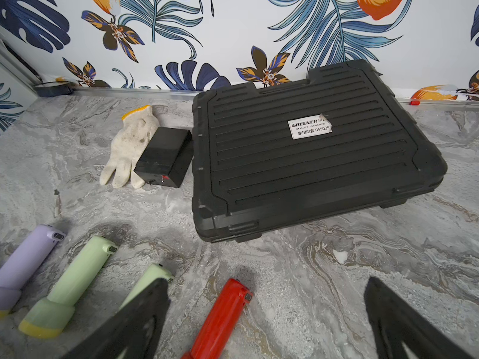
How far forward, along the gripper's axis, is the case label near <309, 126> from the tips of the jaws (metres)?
0.268
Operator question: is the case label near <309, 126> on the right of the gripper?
Yes
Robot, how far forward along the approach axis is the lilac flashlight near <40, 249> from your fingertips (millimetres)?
170
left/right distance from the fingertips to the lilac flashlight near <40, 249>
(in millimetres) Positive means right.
-364
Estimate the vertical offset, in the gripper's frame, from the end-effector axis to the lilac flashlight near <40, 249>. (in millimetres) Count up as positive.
-153
